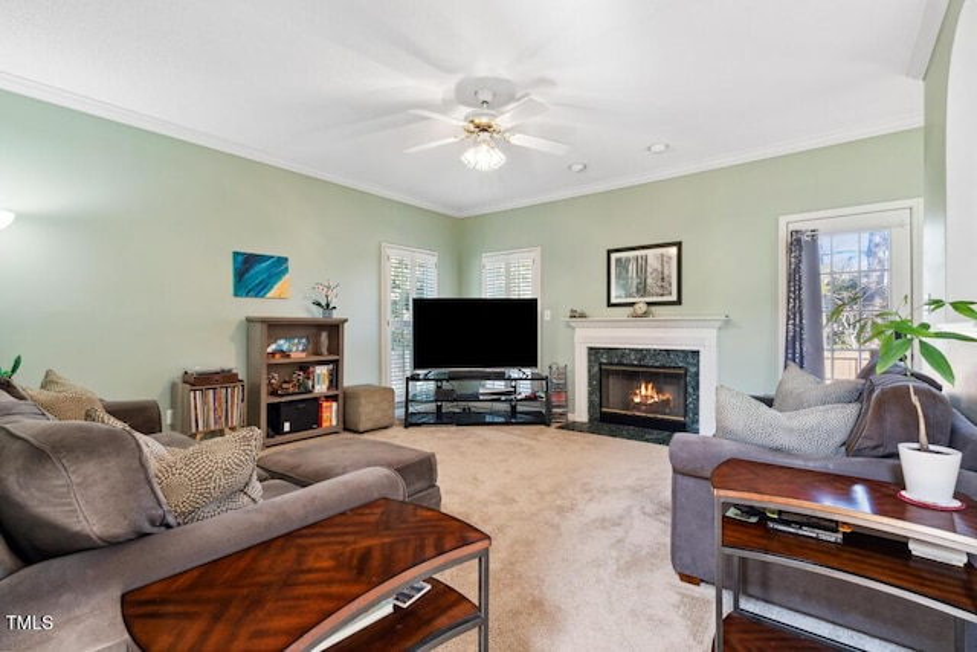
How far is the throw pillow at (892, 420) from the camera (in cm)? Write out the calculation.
Edges: (856, 419), (952, 419)
Physical size: about 33.9 cm
Size in the image = 952 - 856 = 96 px
Focal length: about 450 px
Distance from the camera = focal length * physical size / size in the image = 450 * 33.9 / 96 = 158.9 cm
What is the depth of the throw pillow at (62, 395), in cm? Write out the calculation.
Edges: (22, 388), (102, 409)
Physical size: about 39.3 cm
Size in the image = sqrt((102 - 22)^2 + (409 - 388)^2) = 83 px
Distance from the camera = focal length * physical size / size in the image = 450 * 39.3 / 83 = 213.1 cm
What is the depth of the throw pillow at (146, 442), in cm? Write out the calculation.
Edges: (93, 407), (164, 462)
Physical size: about 27.6 cm
Size in the image = sqrt((164 - 93)^2 + (462 - 407)^2) = 90 px
Distance from the camera = focal length * physical size / size in the image = 450 * 27.6 / 90 = 138.0 cm
